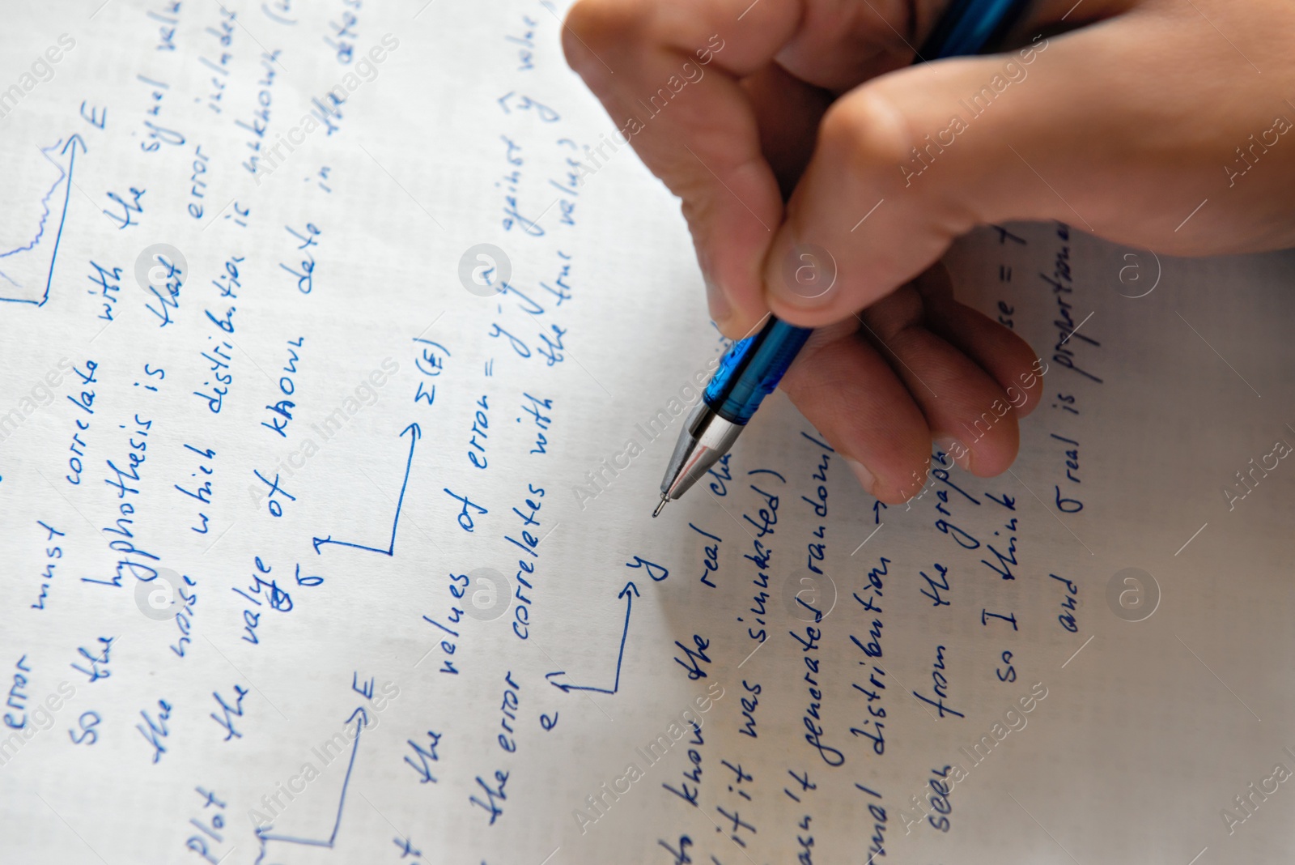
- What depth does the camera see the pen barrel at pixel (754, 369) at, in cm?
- Depth: 17.5 centimeters.
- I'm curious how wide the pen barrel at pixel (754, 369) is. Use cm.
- I'd estimate 1.0 centimeters.
